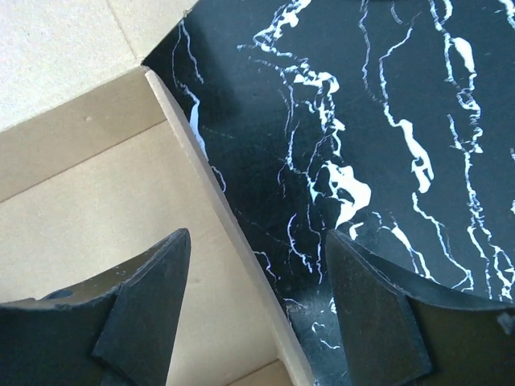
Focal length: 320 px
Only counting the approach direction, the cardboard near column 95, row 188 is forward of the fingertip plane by 6.3 cm.
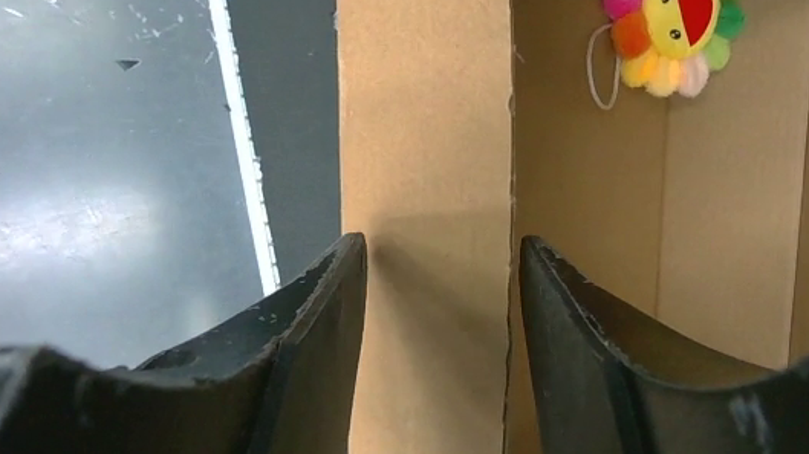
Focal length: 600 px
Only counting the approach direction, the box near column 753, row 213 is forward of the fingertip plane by 7.5 cm.
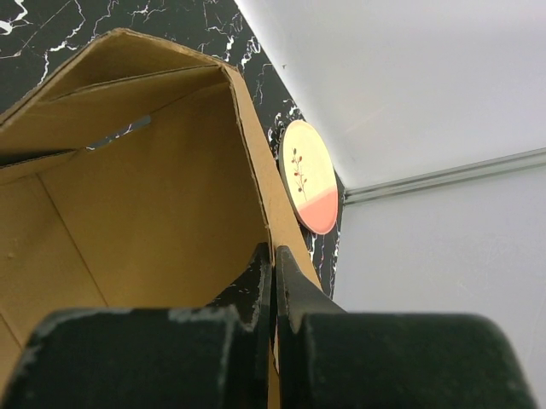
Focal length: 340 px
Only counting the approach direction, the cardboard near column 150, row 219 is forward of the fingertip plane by 4.0 cm.
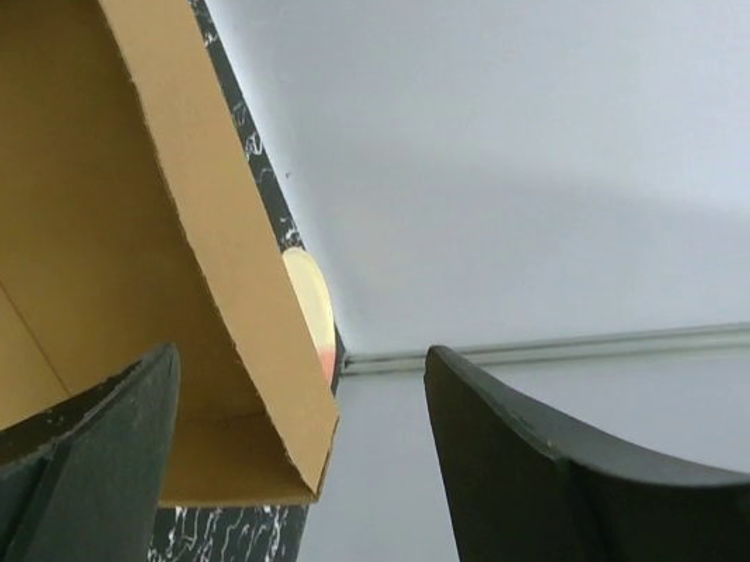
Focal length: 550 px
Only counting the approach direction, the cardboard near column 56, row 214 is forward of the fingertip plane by 13.5 cm.
